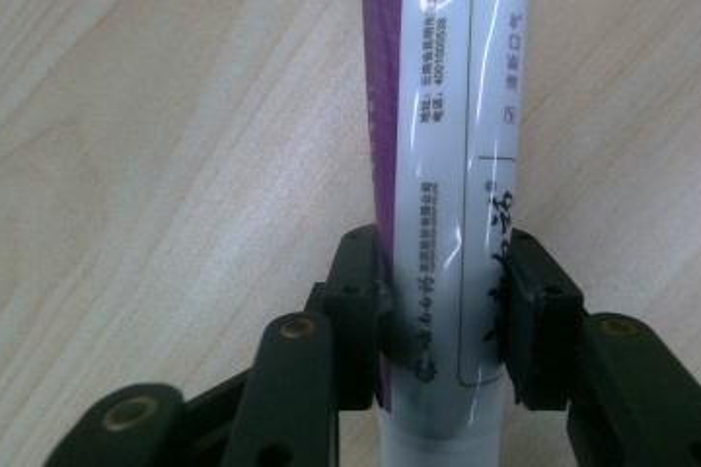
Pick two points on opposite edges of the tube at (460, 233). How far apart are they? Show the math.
Physical size ≈ 2.3 cm
Endpoints: (378, 233), (509, 233)
Size in the image = 509 − 378 = 131 px
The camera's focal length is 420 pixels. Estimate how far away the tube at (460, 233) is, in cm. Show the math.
Distance from the camera = focal length × physical size / size in the image = 420 × 2.3 / 131 = 7.4 cm
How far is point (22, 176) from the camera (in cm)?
11.0
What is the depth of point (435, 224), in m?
0.071
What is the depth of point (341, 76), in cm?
10.8
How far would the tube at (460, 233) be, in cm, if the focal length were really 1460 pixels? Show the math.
Distance from the camera = focal length × physical size / size in the image = 1460 × 2.3 / 131 = 25.6 cm
